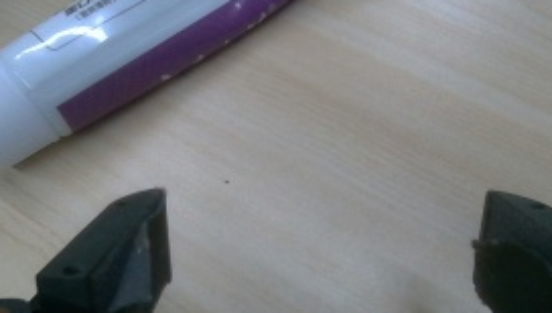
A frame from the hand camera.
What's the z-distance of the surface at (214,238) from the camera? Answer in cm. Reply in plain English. From the lens, the surface at (214,238) is about 13 cm away.
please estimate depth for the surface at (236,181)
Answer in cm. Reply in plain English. The estimated depth of the surface at (236,181) from the camera is 14 cm.
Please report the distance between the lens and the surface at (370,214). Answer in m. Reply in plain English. The estimated depth of the surface at (370,214) from the camera is 0.13 m.
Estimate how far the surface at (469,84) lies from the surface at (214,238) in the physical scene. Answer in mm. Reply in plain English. The surface at (469,84) lies at a distance from the surface at (214,238) of about 103 mm.
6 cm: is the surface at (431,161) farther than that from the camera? yep
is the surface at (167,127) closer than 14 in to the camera yep
